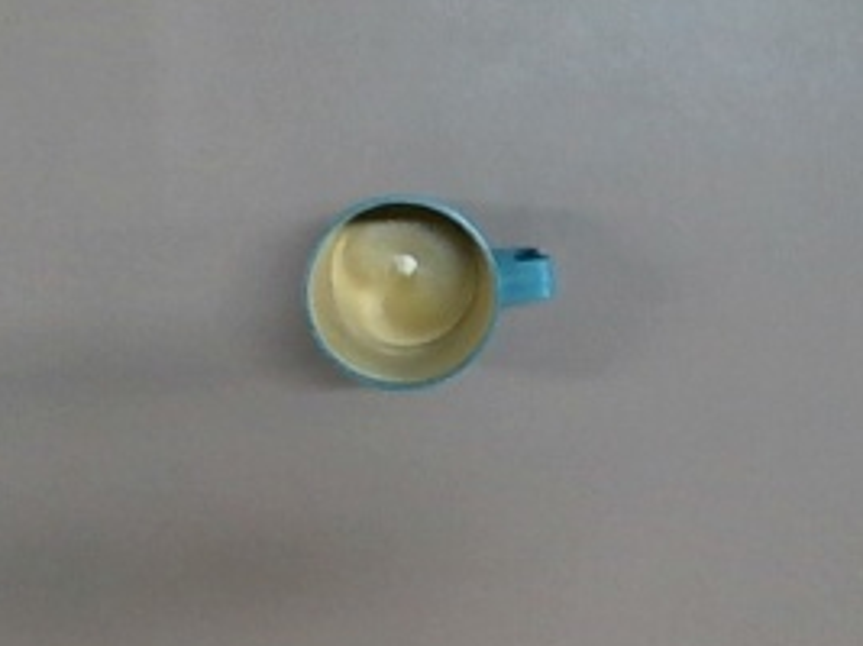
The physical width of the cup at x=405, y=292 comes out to 93 millimeters.
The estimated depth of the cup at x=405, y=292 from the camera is 612 millimeters.
